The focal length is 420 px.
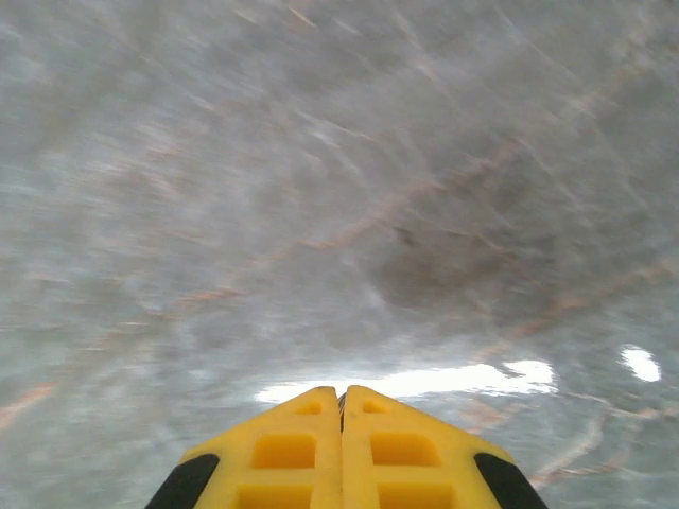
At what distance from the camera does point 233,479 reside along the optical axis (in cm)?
5.9

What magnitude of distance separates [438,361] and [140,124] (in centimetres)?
13.2

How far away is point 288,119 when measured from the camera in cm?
13.2

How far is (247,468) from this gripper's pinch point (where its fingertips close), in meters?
0.035

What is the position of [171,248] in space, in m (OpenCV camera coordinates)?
(-0.064, -0.001, 0.154)

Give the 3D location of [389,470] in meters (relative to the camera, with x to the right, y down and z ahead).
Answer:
(0.007, 0.032, 0.060)

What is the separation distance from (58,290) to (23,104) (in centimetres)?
7.6

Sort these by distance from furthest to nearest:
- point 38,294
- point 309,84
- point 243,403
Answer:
point 38,294
point 243,403
point 309,84

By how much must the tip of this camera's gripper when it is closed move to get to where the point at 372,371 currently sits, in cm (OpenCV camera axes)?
(0.9, 0.5, 4.6)

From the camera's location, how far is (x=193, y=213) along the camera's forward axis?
148mm

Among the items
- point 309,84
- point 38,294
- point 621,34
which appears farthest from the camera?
point 38,294

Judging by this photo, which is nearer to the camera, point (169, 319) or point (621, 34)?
point (621, 34)

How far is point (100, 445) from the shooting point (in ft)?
0.606

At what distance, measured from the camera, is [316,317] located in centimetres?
14.1

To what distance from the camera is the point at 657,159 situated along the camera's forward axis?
105 millimetres

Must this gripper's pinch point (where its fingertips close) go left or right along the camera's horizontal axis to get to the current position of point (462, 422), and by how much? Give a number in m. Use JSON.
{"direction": "right", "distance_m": 0.038}

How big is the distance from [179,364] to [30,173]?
9.9 centimetres

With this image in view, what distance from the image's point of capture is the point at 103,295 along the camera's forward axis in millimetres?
168

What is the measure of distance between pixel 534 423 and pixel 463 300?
4.4 cm

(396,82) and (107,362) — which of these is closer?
(396,82)

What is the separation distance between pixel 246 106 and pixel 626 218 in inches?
4.59

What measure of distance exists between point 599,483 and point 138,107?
195 millimetres

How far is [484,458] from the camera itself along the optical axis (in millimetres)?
63

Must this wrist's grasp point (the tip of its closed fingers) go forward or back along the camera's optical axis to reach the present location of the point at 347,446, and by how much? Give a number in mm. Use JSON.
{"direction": "back", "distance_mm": 27}

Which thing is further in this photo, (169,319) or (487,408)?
(169,319)

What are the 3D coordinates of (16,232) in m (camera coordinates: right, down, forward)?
(-0.140, -0.008, 0.176)

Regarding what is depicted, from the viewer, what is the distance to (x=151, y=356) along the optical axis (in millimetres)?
166
